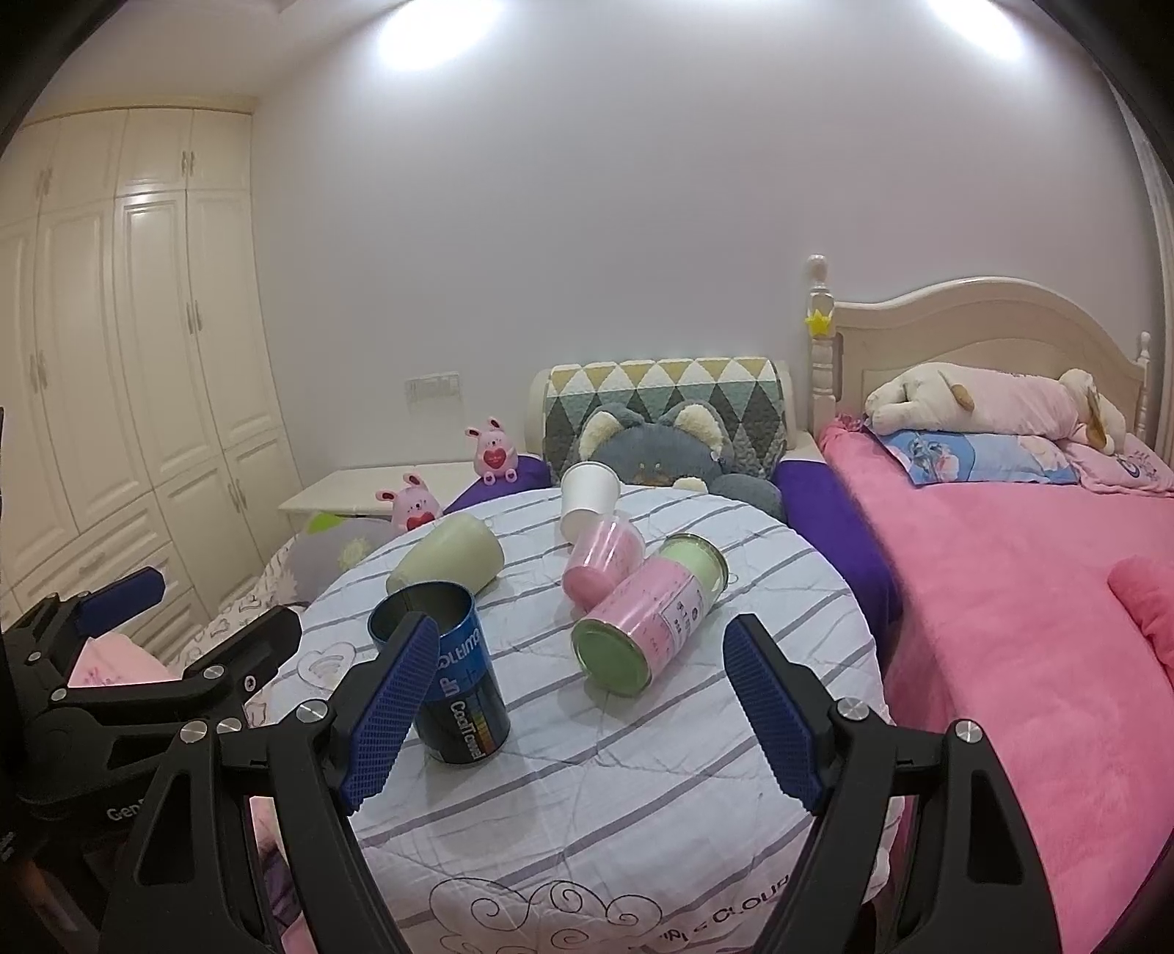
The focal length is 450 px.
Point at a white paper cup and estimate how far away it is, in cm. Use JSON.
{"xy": [588, 485], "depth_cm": 50.6}
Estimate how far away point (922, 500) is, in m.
0.731
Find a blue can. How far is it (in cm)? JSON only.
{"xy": [462, 720], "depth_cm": 23.5}
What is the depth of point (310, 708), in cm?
7.0
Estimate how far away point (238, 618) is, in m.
1.095
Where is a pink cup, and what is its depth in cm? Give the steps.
Position in the image: (609, 551)
Endpoints: (566, 593), (632, 526)
Size in the image = sqrt((632 - 566)^2 + (593 - 526)^2) = 94 px
Actual size ≈ 8.4 cm
Depth = focal length * actual size / size in the image = 450 * 8.4 / 94 = 40.2 cm
